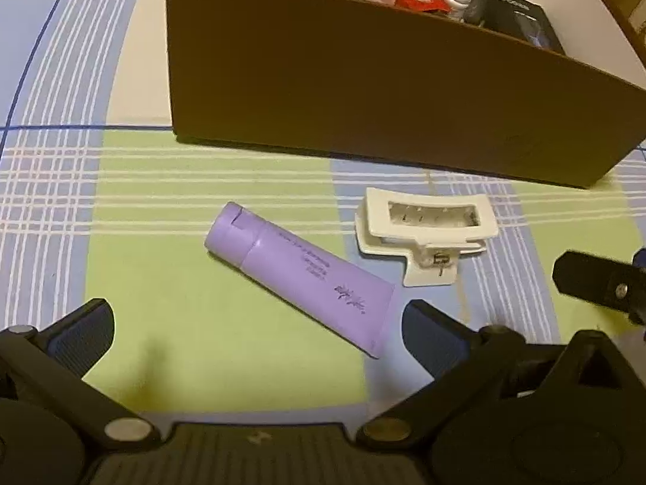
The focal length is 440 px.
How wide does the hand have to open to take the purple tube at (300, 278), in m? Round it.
approx. 0.03 m
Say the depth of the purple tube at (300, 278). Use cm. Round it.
approx. 22 cm
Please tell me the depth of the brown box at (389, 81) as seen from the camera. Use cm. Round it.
approx. 22 cm
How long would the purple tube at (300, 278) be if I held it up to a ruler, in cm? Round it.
approx. 11 cm
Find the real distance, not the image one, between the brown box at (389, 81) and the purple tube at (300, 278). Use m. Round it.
approx. 0.11 m
